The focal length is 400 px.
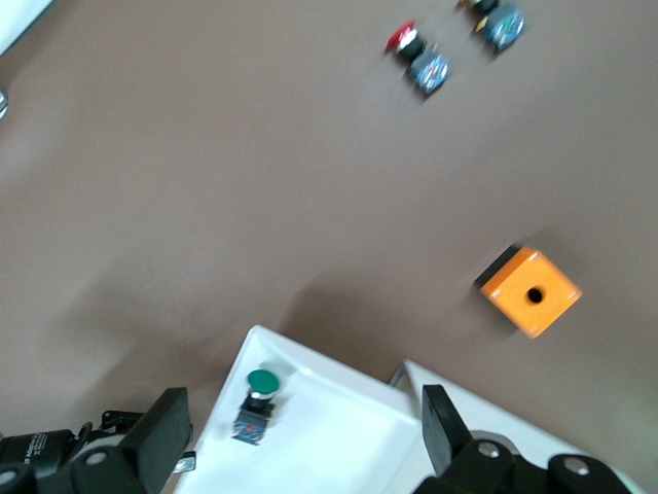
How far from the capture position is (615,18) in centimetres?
46.0

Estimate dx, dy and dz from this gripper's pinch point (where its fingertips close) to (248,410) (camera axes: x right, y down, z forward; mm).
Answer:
(-85, 126, 292)

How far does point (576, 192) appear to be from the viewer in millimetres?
497

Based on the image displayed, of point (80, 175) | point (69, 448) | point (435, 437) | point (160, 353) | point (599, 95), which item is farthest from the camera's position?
point (160, 353)

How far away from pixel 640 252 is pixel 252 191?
1.656 ft

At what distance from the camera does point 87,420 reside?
584 millimetres

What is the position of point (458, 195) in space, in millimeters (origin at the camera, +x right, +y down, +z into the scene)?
(160, -68, 504)

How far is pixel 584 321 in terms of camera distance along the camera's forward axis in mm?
525

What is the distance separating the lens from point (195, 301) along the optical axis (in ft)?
1.784

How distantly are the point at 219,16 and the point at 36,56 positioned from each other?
24.0cm

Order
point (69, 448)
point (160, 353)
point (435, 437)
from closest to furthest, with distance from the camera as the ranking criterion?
point (435, 437), point (69, 448), point (160, 353)

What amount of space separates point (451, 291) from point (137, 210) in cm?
43.0

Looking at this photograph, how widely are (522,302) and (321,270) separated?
0.812 ft

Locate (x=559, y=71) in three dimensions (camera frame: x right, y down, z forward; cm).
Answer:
(27.4, -21.2, 47.3)

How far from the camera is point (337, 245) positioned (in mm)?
522

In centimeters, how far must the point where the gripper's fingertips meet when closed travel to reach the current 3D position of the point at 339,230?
36.5

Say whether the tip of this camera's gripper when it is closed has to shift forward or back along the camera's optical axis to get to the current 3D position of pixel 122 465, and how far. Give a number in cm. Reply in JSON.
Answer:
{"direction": "back", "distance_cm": 6.3}

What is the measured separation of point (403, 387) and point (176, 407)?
431 mm

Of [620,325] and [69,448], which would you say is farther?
[620,325]

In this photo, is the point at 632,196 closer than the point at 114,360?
Yes

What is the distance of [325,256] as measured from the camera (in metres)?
0.525

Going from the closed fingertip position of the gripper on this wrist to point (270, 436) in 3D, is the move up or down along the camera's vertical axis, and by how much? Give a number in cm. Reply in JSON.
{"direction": "down", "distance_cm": 17.7}

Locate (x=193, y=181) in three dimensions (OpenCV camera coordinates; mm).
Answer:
(-179, -87, 516)

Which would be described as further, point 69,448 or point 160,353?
point 160,353

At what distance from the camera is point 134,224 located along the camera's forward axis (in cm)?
52.9

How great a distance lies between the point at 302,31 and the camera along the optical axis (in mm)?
477

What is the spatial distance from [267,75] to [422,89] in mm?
190
